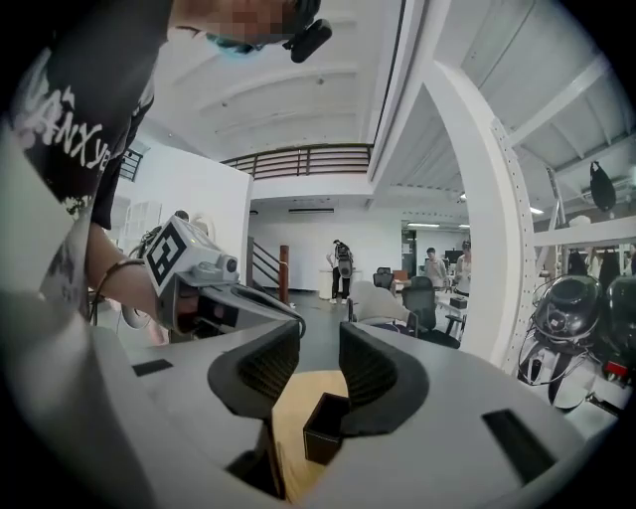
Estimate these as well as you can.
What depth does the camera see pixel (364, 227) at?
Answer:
About 3.99 m.
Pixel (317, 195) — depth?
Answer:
About 3.12 m.
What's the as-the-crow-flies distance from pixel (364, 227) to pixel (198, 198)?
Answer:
About 3.71 m.
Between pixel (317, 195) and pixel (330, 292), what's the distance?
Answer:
About 2.36 m.
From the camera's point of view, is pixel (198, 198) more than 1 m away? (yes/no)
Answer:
Yes.
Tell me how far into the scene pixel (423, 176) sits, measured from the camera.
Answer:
About 2.37 m.
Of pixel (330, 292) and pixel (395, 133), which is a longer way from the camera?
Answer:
Pixel (330, 292).
